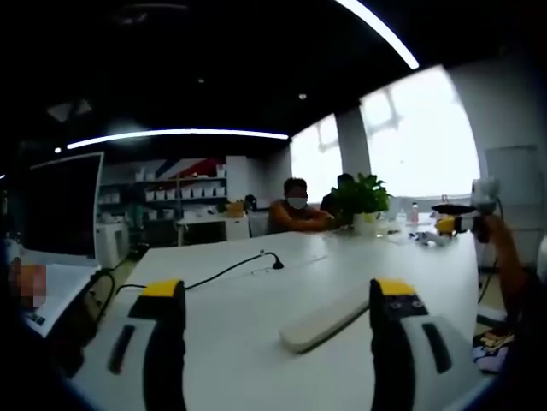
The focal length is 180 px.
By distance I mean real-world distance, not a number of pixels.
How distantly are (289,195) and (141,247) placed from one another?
123.37 inches

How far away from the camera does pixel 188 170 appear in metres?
4.571

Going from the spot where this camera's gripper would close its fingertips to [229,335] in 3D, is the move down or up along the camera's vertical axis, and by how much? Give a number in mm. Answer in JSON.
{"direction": "down", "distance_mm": 182}

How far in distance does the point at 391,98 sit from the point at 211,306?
10.006 ft

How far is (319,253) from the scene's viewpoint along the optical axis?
0.728m

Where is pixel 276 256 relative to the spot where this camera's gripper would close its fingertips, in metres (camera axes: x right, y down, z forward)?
(-0.005, 0.131, 0.455)

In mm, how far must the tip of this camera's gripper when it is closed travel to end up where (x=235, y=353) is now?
203

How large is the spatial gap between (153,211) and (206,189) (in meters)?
1.669

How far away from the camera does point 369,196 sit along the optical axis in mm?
937

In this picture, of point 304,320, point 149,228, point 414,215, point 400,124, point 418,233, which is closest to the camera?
point 304,320

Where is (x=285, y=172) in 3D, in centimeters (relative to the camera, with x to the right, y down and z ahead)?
(16.9, -78.9, 473.3)

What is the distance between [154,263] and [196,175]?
454.7cm

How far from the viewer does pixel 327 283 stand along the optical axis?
42.8 cm

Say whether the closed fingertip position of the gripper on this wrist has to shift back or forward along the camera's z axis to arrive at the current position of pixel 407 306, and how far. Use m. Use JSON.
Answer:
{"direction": "back", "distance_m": 0.064}

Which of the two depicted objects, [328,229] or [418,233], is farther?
[328,229]

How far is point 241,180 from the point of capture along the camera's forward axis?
523.1cm

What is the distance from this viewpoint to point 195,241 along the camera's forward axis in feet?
11.641

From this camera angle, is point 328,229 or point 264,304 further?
point 328,229

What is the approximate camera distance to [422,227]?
0.866 m

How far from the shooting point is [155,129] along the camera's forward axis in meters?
2.756

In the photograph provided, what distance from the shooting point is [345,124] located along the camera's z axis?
2860 millimetres

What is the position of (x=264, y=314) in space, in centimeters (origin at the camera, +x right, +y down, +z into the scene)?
(-2.9, 22.9, 31.1)

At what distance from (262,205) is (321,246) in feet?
9.980

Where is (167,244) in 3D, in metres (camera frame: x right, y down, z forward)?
(-2.858, 1.082, 3.839)

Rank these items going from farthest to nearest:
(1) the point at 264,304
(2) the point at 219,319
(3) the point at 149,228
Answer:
(3) the point at 149,228 → (1) the point at 264,304 → (2) the point at 219,319

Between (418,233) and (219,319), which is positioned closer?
(219,319)

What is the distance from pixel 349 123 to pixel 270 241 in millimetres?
2735
